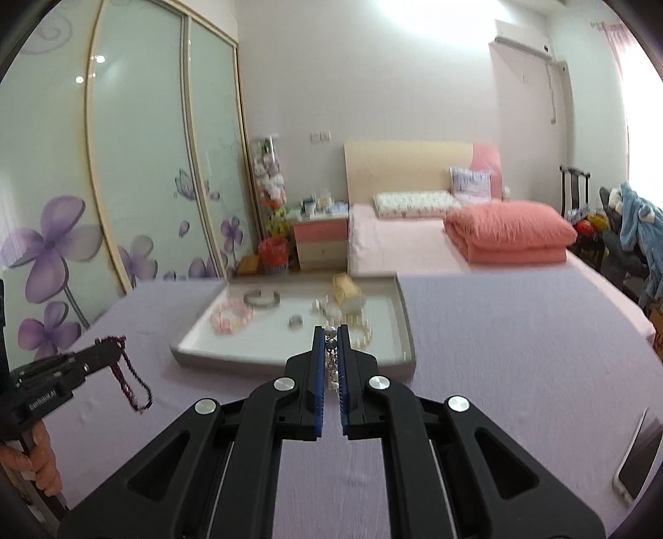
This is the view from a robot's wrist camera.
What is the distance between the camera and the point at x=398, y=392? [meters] 0.069
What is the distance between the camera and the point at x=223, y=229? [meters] 1.746
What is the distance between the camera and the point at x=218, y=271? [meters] 1.679
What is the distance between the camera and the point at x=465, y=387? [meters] 0.244
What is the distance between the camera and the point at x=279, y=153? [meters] 2.124
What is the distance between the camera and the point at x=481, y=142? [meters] 1.890
